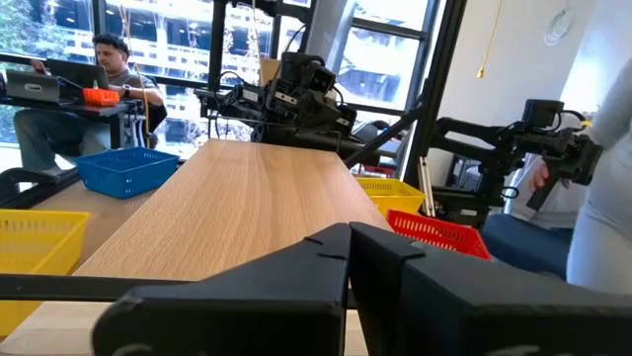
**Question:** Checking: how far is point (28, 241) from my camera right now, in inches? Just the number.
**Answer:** 15.5

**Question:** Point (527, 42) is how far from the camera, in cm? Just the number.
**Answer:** 223.8

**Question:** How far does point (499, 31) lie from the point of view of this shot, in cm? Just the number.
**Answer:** 219.1

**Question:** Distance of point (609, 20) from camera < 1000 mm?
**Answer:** no

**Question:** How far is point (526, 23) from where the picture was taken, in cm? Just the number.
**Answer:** 219.9

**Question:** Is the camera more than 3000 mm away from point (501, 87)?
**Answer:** no

